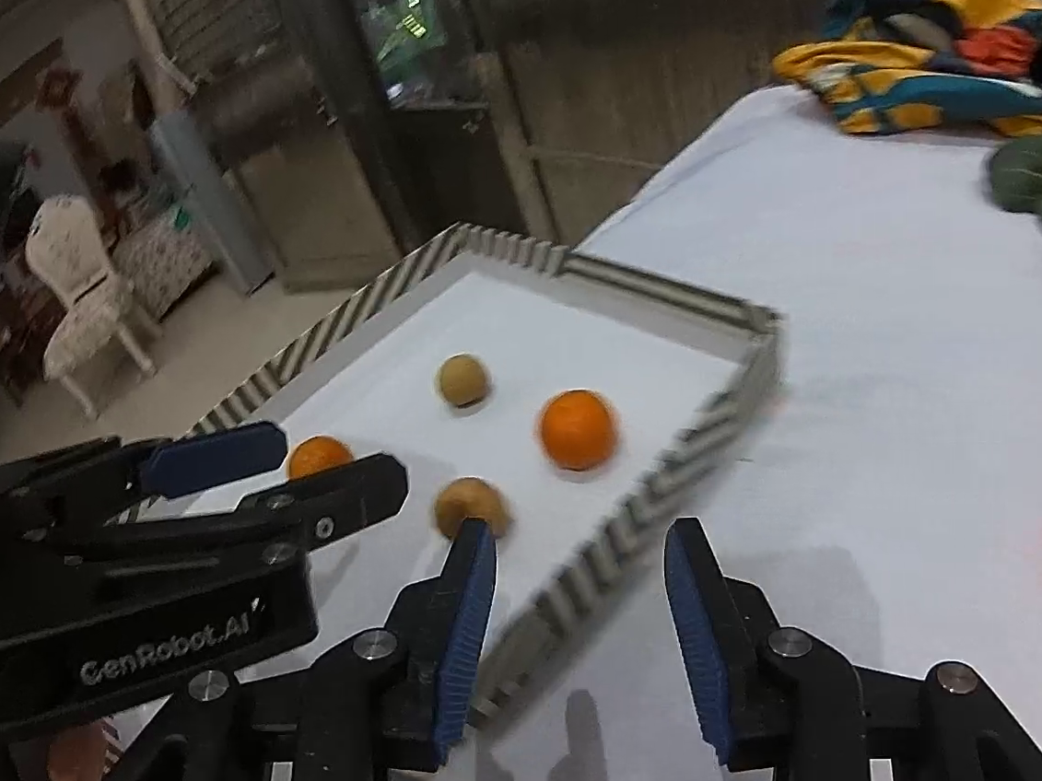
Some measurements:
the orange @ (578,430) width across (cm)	3.0
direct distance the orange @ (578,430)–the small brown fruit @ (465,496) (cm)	4.9
